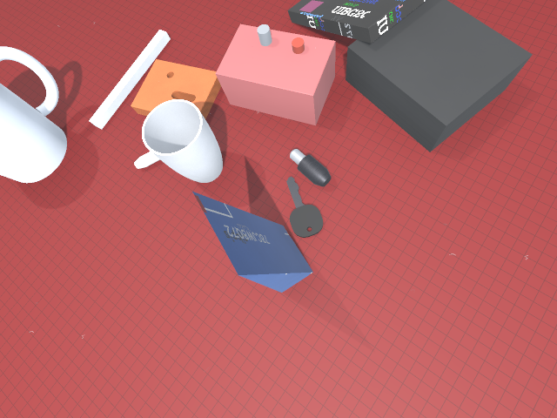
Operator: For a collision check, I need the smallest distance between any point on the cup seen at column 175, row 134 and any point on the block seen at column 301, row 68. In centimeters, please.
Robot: ~5 cm
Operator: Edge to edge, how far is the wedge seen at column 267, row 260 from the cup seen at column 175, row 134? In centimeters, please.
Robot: ~6 cm
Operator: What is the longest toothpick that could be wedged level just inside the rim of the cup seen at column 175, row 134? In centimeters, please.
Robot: ~4 cm
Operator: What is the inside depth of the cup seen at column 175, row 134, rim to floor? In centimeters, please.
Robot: ~7 cm
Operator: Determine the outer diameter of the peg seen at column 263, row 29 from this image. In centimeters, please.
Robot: ~1 cm
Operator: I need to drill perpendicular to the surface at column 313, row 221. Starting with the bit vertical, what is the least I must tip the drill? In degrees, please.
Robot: ~0°
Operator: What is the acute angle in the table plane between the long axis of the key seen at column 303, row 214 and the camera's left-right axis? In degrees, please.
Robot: ~72°
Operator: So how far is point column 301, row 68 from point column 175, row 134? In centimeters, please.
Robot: ~12 cm
